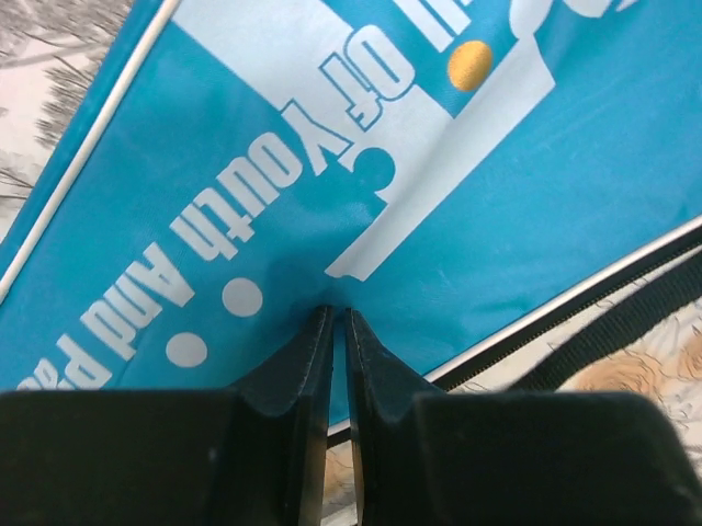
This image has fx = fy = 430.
farther from viewpoint the spot at <229, 58> vs the spot at <546, 430>: The spot at <229, 58>.
depth at the spot at <267, 162>: 132 millimetres.
the spot at <346, 276> depth from viewpoint: 146 millimetres.
